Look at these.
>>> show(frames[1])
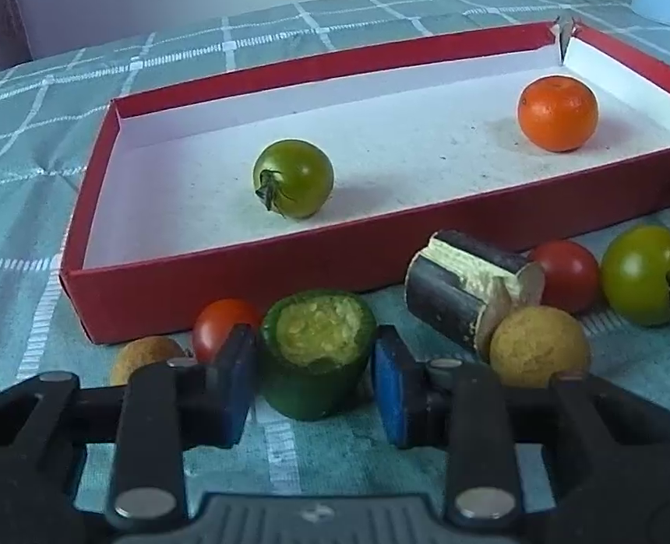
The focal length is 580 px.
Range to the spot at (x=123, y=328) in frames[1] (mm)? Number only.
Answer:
199
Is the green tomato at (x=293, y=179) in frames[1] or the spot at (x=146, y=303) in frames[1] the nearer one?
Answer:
spot at (x=146, y=303) in frames[1]
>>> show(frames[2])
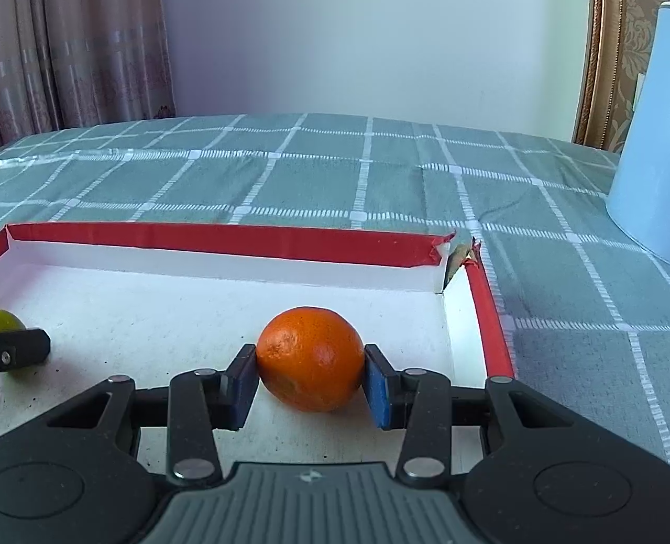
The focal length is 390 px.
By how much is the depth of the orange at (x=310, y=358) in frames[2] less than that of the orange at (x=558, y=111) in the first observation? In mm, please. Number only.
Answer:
150
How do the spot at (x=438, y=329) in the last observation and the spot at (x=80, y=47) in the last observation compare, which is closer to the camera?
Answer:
spot at (x=438, y=329) in the last observation
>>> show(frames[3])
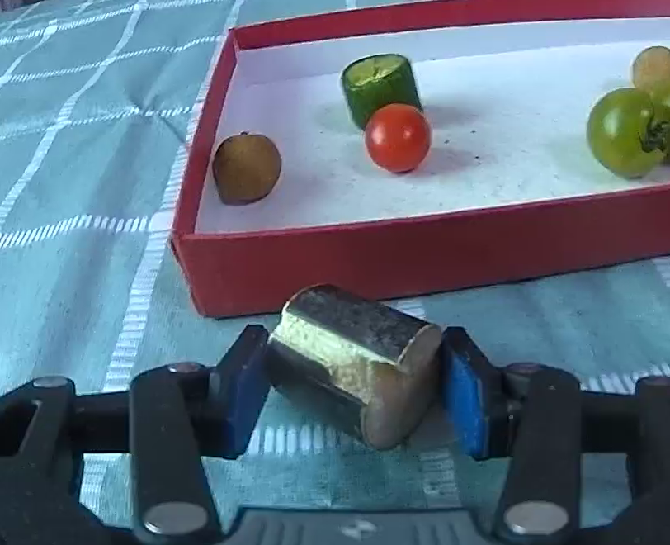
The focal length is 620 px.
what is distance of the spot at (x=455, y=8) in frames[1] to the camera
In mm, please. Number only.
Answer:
554
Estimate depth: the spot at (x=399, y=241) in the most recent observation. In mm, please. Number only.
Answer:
175
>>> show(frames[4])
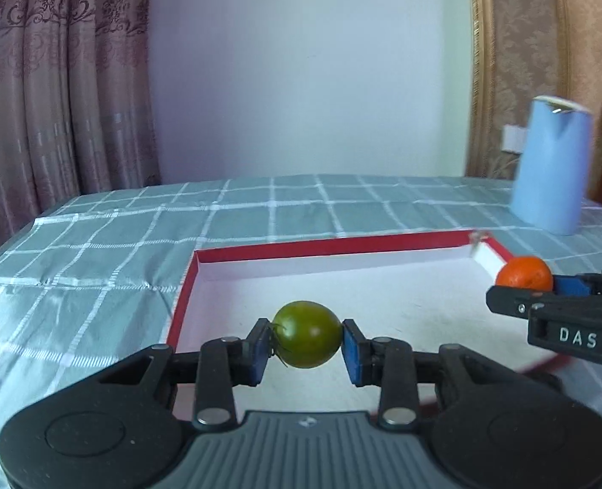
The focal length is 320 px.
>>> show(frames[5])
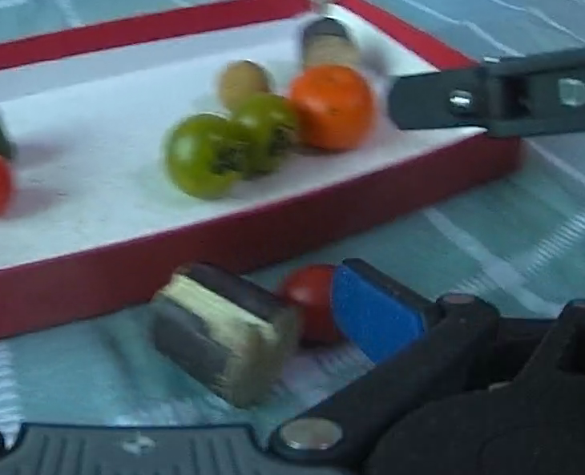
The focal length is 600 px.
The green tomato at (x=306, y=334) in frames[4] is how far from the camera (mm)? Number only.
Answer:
130
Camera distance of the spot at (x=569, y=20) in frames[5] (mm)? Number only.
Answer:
465
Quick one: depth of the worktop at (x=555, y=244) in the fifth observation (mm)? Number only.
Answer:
237
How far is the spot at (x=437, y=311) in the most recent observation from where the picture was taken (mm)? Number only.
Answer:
104
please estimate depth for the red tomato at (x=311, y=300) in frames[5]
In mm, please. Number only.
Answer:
187
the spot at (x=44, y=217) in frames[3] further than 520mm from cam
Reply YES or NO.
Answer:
NO
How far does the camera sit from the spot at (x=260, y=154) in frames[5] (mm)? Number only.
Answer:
252
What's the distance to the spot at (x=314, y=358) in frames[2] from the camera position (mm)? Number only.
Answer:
119
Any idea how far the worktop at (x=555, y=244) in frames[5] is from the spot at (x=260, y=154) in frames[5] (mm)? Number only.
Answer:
134
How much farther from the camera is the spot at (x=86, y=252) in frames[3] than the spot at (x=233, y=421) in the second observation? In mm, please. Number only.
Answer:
139
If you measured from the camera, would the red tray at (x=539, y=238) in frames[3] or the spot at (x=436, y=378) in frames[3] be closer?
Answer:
spot at (x=436, y=378) in frames[3]
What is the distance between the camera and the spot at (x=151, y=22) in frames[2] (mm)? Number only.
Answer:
982
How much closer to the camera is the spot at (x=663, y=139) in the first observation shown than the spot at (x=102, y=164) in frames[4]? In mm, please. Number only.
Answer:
594
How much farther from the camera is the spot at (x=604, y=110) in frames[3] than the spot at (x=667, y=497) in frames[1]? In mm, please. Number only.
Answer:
152
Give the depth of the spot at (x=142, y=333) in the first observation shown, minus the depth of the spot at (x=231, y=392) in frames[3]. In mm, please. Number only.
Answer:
90
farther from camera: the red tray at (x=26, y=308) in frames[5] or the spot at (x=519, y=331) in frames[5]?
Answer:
red tray at (x=26, y=308) in frames[5]
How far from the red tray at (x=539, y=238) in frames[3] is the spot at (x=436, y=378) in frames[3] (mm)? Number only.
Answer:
64
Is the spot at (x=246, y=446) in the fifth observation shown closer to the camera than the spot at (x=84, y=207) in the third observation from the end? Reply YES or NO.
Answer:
YES
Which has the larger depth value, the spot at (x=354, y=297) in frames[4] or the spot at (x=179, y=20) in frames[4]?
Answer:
spot at (x=179, y=20) in frames[4]
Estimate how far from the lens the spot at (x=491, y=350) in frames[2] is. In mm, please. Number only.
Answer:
154
